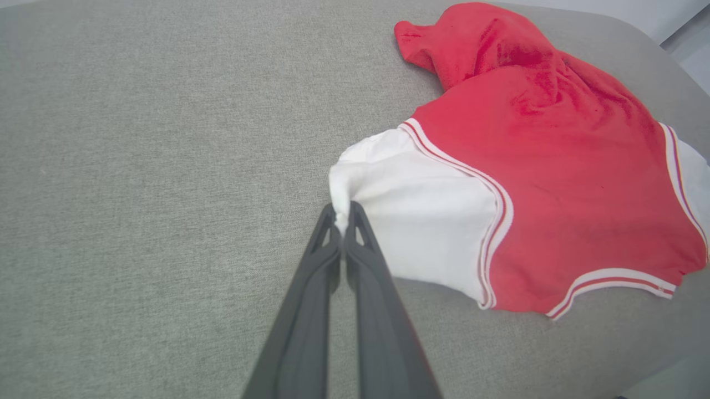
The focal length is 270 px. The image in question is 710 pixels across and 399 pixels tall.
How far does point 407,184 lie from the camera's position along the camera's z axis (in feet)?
0.468

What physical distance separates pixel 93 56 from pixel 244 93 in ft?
0.505

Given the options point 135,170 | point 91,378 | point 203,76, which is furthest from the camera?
point 203,76

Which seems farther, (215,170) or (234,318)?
(215,170)

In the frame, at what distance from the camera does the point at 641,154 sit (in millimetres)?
277

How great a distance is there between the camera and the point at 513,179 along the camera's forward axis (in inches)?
8.77

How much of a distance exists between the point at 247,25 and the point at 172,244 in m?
0.242

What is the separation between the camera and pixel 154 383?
6.05 inches

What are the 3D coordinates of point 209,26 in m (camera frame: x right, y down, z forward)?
(-0.154, -0.176, 0.282)

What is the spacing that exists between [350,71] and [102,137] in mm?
220

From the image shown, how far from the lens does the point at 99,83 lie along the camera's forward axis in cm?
22.9

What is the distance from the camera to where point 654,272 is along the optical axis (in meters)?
0.232

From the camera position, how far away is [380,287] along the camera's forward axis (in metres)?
0.069

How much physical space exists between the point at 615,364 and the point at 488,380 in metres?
0.114

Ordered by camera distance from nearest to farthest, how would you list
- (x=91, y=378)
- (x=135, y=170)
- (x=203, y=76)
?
(x=91, y=378) → (x=135, y=170) → (x=203, y=76)

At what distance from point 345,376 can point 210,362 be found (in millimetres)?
84

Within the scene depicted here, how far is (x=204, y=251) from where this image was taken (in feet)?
0.597

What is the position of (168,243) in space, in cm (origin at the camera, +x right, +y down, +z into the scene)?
(-12.6, 3.5, 18.1)

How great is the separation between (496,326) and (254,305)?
6.83 inches

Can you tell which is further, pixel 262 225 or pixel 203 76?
pixel 203 76

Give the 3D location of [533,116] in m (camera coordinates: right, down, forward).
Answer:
(0.175, -0.073, 0.261)

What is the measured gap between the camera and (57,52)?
242 mm

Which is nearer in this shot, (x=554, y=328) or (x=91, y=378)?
(x=91, y=378)
